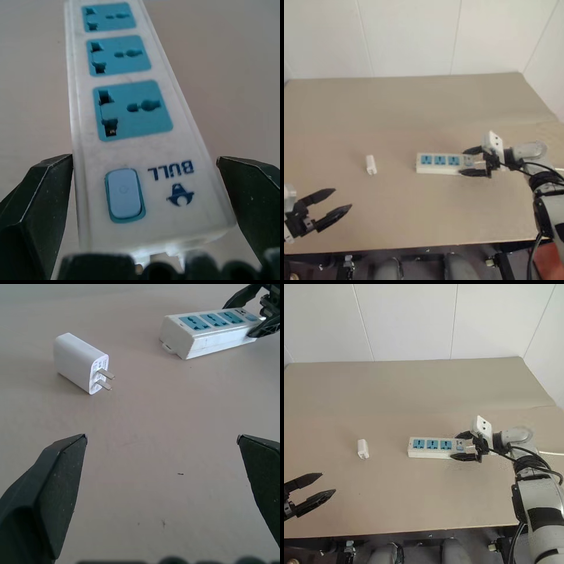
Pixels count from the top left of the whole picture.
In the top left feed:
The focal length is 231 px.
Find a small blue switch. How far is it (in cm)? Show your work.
Position in the image: (123, 194)
Edges: (118, 169), (129, 221)
Span in the image = √((129 − 118)² + (221 − 169)²) = 53 px
Physical span ≈ 1.9 cm
Depth = focal length × physical span ÷ span in the image = 231 × 1.9 ÷ 53 = 8.3 cm
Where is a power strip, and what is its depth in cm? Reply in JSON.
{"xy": [131, 117], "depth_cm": 10.4}
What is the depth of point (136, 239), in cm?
7.7
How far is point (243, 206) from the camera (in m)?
0.079
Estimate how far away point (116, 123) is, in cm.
10.6
